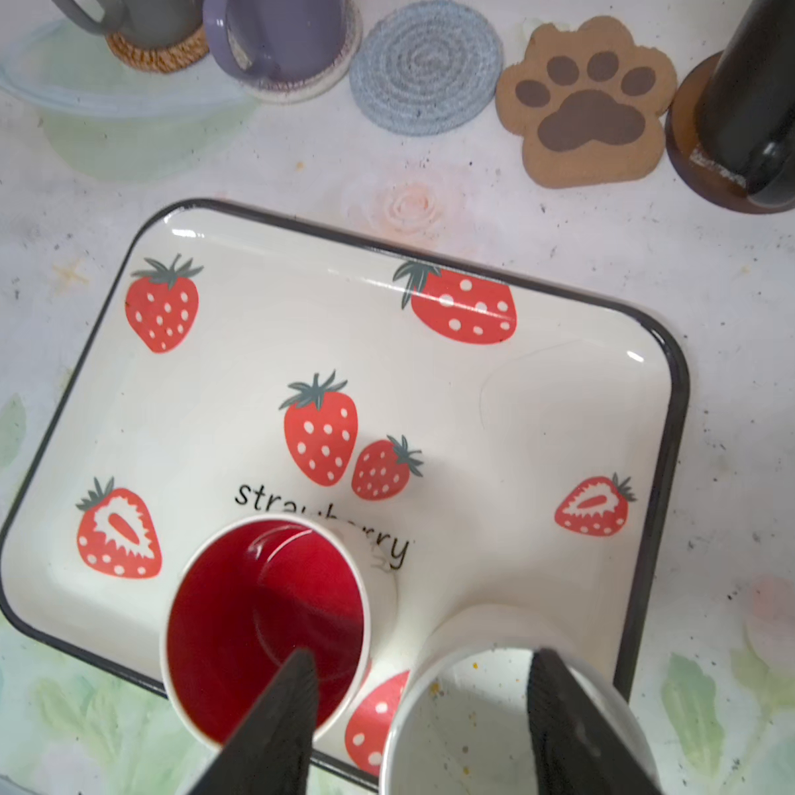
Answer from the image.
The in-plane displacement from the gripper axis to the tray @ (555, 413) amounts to 8 centimeters right and 3 centimeters down.
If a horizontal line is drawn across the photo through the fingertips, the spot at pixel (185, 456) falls above it.
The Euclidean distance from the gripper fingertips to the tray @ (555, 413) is 19 centimeters.
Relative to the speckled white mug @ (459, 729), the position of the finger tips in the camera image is higher.
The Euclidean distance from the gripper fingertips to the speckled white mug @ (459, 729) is 16 centimeters.
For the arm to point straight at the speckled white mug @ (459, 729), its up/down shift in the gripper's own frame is 14 centimeters down.
